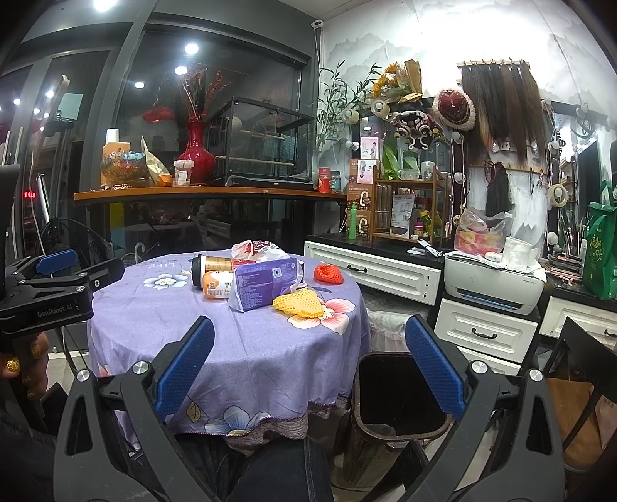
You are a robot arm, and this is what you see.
<question>Give me the range from the camera to the point at (x=284, y=306).</question>
<answer>~0.463 metres.</answer>
<question>How far off is the dark trash bin at pixel (x=397, y=402) from the point at (x=240, y=260)?</question>
<answer>~0.625 metres.</answer>
